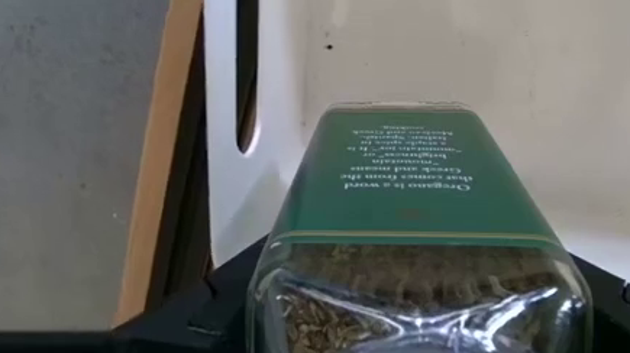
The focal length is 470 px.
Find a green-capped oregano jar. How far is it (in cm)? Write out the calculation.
Location: (413, 264)
Edge pixels: (258, 260), (572, 260)
Apparent span = 572 - 258 = 314 px
Physical span ~ 4.7 cm
Distance from the camera = focal length * physical span / apparent span = 470 * 4.7 / 314 = 7.0 cm
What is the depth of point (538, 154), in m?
0.177
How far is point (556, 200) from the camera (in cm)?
18.3
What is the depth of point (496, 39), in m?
0.163
